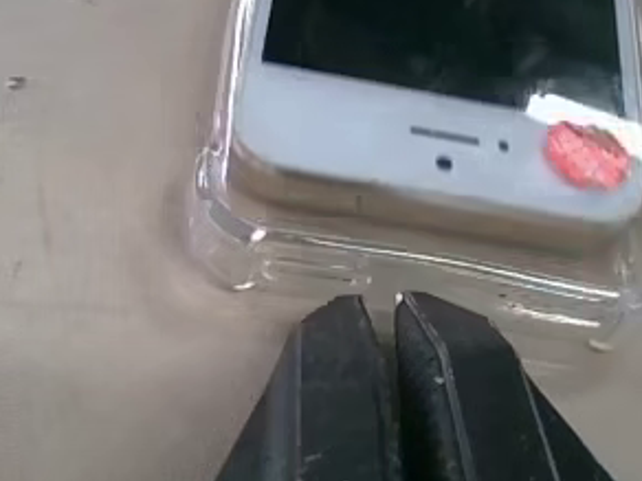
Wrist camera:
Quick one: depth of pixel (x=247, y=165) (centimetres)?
10.3 cm.
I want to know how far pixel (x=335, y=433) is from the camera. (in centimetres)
7.1 cm.
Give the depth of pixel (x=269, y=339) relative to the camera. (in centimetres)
9.8 cm.
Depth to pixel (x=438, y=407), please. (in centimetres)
7.5 cm.
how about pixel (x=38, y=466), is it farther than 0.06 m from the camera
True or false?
True.
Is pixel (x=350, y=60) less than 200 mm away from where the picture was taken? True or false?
True.
